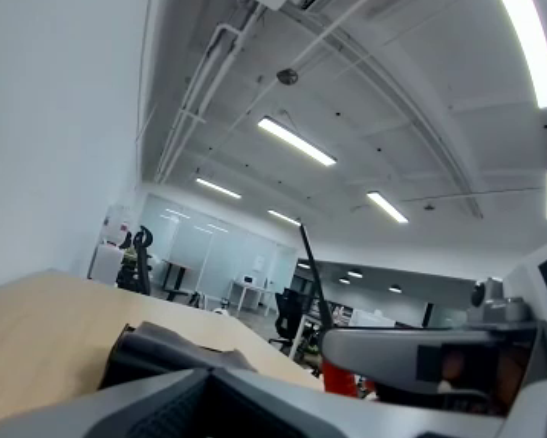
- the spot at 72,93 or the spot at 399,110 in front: the spot at 72,93
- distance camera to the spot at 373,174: 4.41 m
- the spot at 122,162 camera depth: 1.87 m
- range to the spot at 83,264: 1.42 m
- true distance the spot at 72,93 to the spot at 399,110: 3.14 m
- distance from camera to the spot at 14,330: 0.23 m
